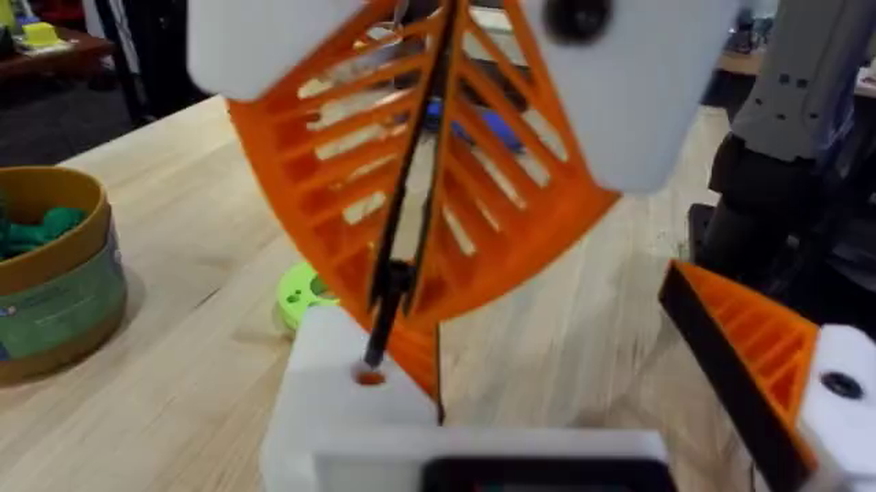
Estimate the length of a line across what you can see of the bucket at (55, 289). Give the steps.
Real span ≈ 14.8 cm
Opposite edges: (64, 168), (64, 366)
Apparent span = 366 - 168 = 198 px
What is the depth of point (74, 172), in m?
0.374
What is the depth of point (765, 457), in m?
0.140
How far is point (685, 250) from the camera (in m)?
0.502
